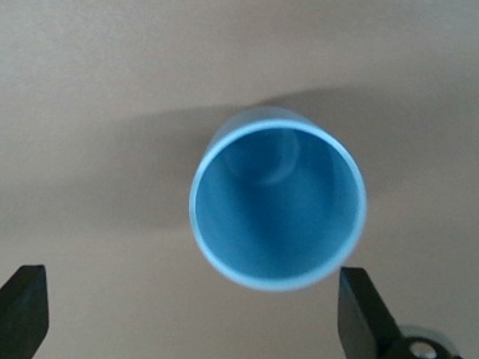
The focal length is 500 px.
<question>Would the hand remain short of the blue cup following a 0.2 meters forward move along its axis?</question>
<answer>nope</answer>
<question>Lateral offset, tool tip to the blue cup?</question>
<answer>0.042 meters to the right</answer>
